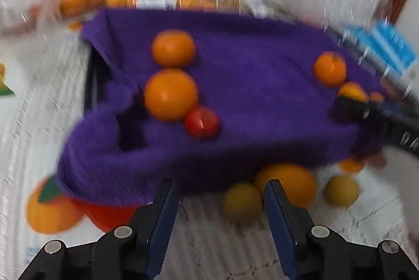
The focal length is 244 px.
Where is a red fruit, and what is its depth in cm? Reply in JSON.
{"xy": [202, 122], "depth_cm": 16.5}
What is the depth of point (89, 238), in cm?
11.2
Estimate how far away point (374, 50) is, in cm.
37.7
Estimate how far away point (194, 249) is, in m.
0.13
